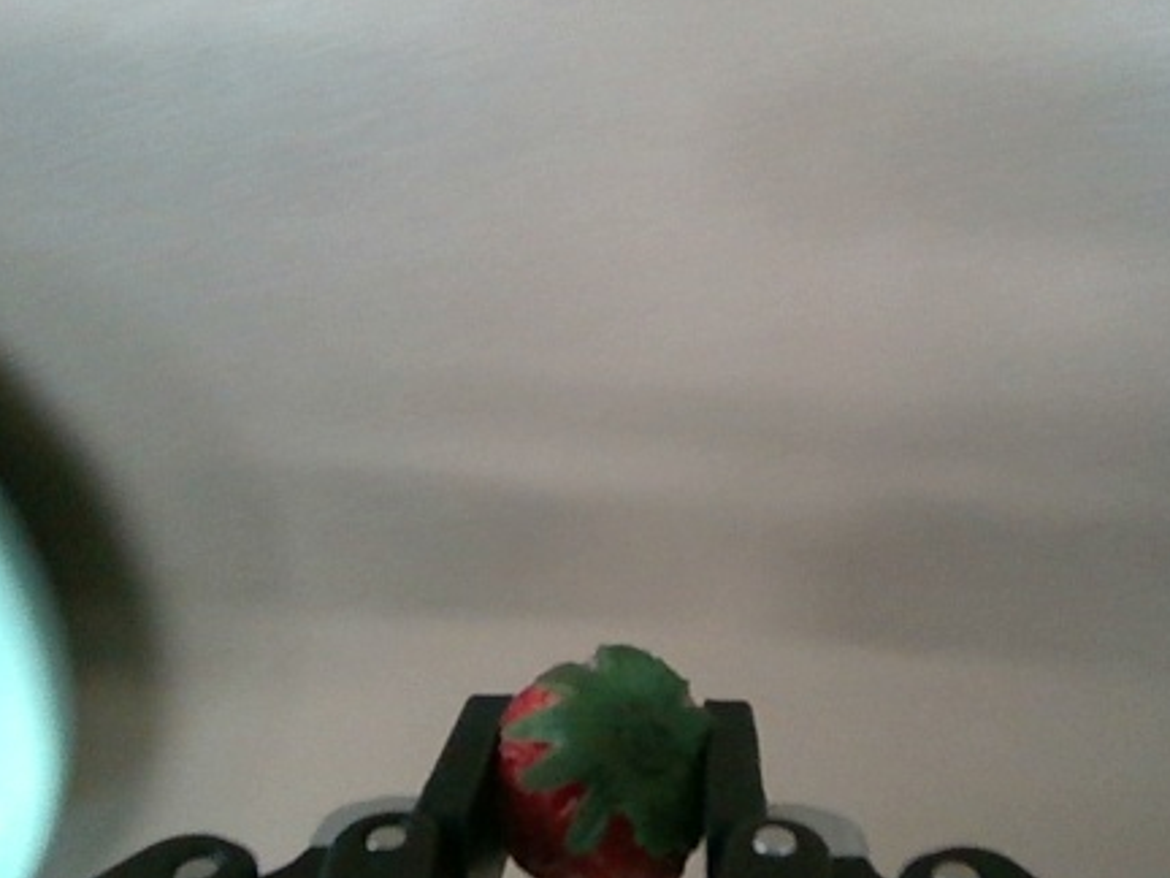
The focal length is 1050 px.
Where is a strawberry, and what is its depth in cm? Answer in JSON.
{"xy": [602, 811], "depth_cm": 13.0}
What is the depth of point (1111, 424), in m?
0.21
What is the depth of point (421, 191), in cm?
21.1
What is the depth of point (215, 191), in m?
0.21
